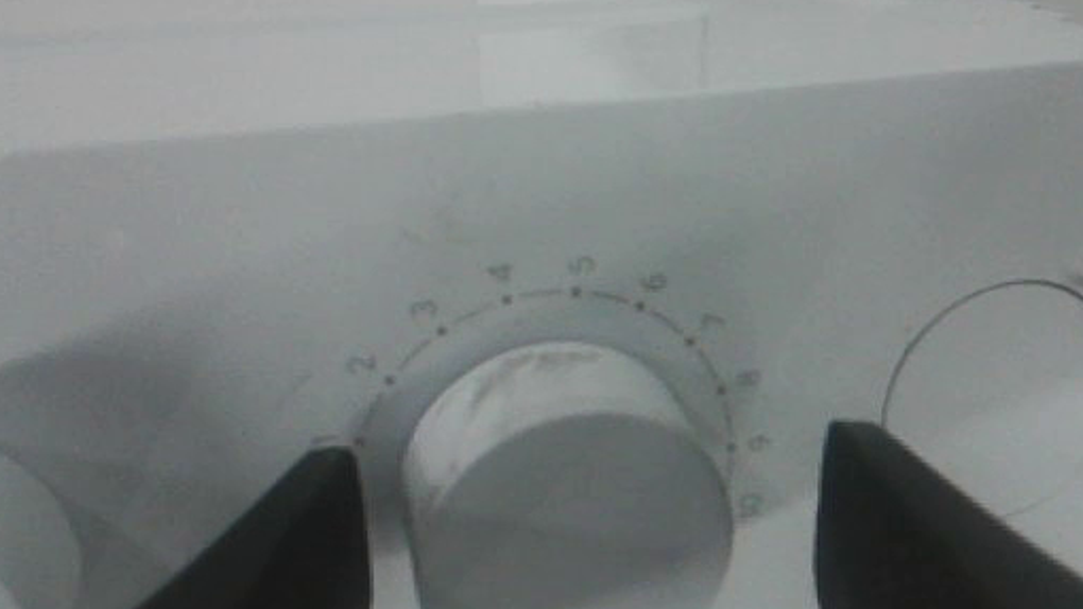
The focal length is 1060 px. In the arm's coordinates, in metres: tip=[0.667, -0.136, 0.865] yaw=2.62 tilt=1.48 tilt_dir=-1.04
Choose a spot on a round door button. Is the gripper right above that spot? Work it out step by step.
Round door button: pixel (999, 395)
Where the gripper would land: (567, 512)
Error right in the image ≈ -0.011 m (as if seen from straight overhead; perspective puts the point's pixel right of the landing spot)
Error up in the image ≈ 0.013 m
Image right, in the arm's axes = (cos(yaw), sin(yaw)) = (cos(2.62), sin(2.62)) = (-0.867, 0.498)
Image up, in the arm's axes = (-sin(yaw), cos(yaw)) = (-0.498, -0.867)
Move = error right × image right + error up × image up = -0.011 × (-0.867, 0.498) + 0.013 × (-0.498, -0.867) = (0.003, -0.017) m
New position = tip + move = (0.667, -0.136) + (0.003, -0.017) = (0.670, -0.153) m
Length of the move = √(0.003² + (-0.017)²) = 0.017 m
Lined up (within 0.02 m)? 0.017 < 0.02, so yes
